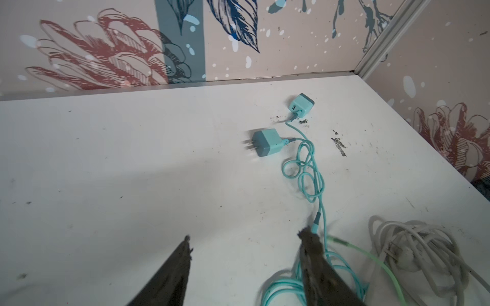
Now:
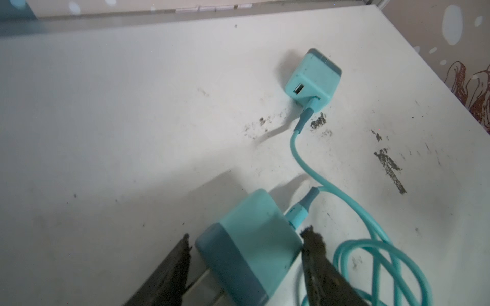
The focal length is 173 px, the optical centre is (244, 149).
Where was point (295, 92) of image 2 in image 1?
[292, 109]
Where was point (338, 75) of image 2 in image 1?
[312, 103]
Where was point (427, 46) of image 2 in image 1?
[398, 98]
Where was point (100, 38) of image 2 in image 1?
[226, 87]
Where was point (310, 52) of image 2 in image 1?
[300, 94]
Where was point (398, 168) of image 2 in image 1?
[344, 147]
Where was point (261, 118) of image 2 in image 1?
[277, 116]
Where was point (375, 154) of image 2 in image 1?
[331, 138]
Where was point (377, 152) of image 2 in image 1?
[333, 138]
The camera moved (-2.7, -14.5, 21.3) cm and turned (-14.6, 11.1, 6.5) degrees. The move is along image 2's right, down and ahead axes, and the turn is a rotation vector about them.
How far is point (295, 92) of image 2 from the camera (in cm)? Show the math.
In image 1: (292, 109)
Lens distortion: small
With the camera's turn undone = (292, 109) rotated by (14.6, -11.1, -6.5) degrees = (253, 57)
Disparity in x = 253 - 295 = -42 px
Pixels from centre = 253 - 244 = 9 px
Depth = (focal length × move right - pixels from centre × move ahead) / disparity = (173 × (-2.7) - 9 × 21.3) / (-42) = (-467.1 - 191.7) / (-42) = -658.8 / (-42) = 15.7 cm
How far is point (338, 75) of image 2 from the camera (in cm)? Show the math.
In image 1: (312, 103)
Lens distortion: small
With the camera's turn undone = (312, 103) rotated by (14.6, -11.1, -6.5) degrees = (272, 49)
Disparity in x = 272 - 338 = -66 px
Pixels from centre = 272 - 244 = 28 px
Depth = (focal length × move right - pixels from centre × move ahead) / disparity = (173 × (-2.7) - 28 × 21.3) / (-66) = (-467.1 - 596.4) / (-66) = -1063.5 / (-66) = 16.1 cm
